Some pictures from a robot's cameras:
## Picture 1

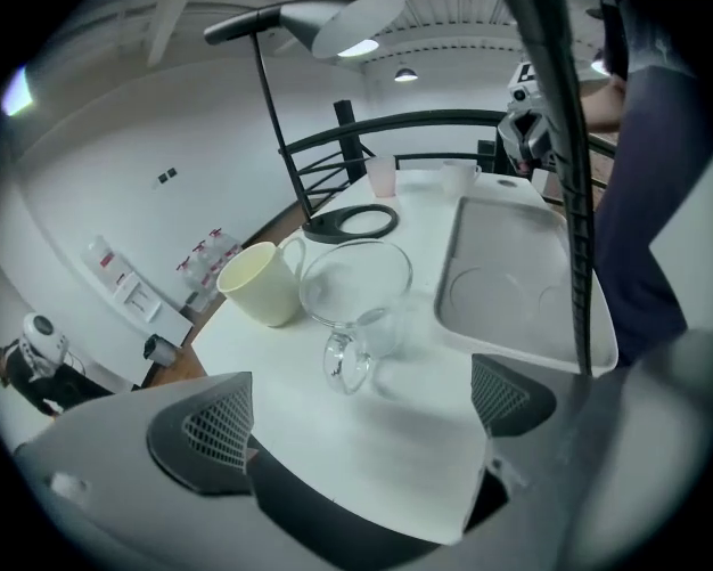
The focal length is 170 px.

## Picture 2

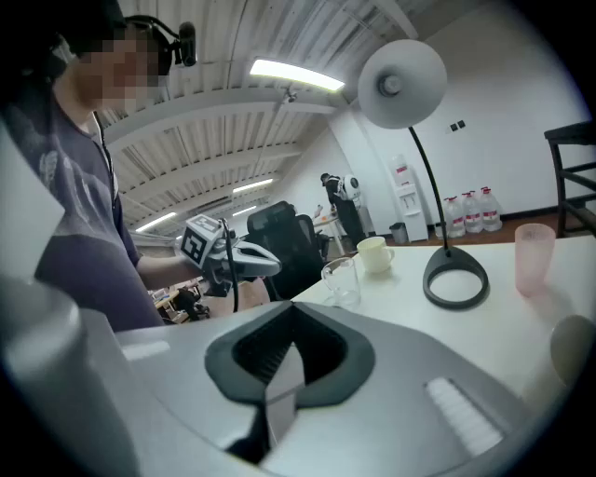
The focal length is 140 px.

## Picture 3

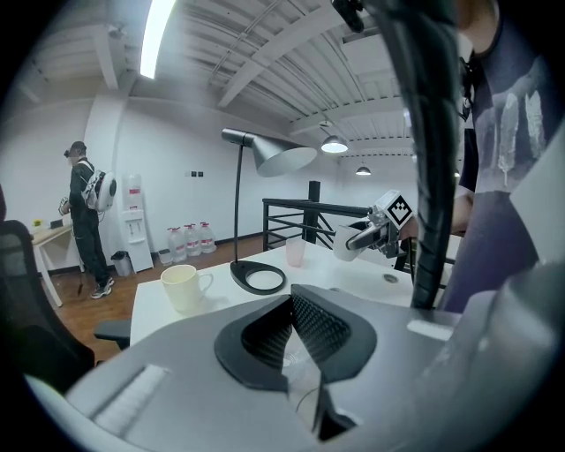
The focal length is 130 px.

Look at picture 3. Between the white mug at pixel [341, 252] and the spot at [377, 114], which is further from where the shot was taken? The spot at [377, 114] is more distant.
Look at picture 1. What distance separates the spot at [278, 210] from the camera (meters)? Close to 2.401 m.
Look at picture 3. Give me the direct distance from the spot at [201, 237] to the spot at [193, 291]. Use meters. Roughly 2.135 m in a straight line.
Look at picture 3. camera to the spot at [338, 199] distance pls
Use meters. 4.868 m or so.
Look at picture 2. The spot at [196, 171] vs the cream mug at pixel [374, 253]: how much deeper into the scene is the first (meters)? Approximately 2.076 m.
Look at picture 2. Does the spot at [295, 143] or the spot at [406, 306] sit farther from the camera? The spot at [295, 143] lies farther out.
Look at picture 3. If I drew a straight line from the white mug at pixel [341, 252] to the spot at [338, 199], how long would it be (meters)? The distance is about 5.056 m.
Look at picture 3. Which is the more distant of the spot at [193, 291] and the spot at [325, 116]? The spot at [325, 116] is further.
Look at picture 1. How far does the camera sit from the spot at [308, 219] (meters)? About 0.365 m.
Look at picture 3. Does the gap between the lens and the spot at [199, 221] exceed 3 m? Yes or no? No
